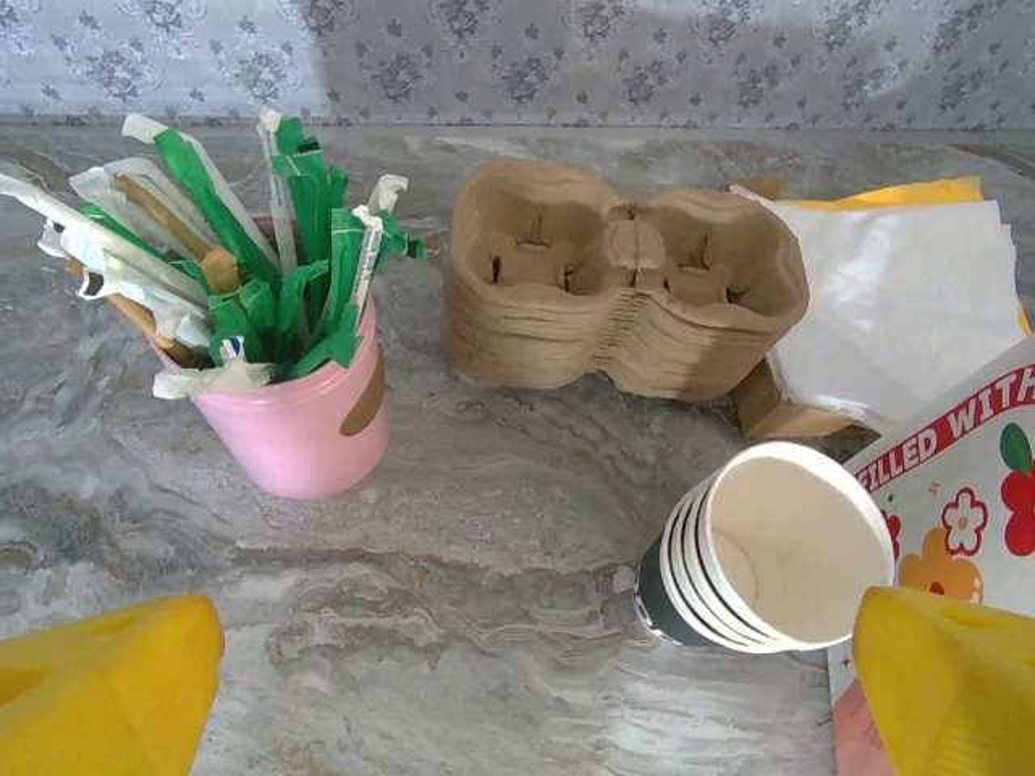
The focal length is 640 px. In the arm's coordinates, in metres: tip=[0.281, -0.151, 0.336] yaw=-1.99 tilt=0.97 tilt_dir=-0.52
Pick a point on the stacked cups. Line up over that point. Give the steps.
Stacked cups: at (778, 550)
Spot straight below the gripper: (456, 718)
Gap right in the picture ≈ 0.172 m
Gap up in the picture ≈ 0.081 m
Picture right, in the arm's axes = (cos(yaw), sin(yaw)) = (cos(-1.99), sin(-1.99)) = (-0.407, -0.913)
Picture up, in the arm's axes = (-sin(yaw), cos(yaw)) = (0.913, -0.407)
Move = gap right * picture right + gap up * picture up = 0.172 * (-0.407, -0.913) + 0.081 * (0.913, -0.407) = (0.004, -0.190) m
Target = tip + move = (0.281, -0.151) + (0.004, -0.190) = (0.285, -0.341) m
Distance to move = sqrt(0.004^2 + (-0.190)^2) = 0.190 m
Lined up before moving (within 0.02 m)? 0.190 >= 0.02, so no
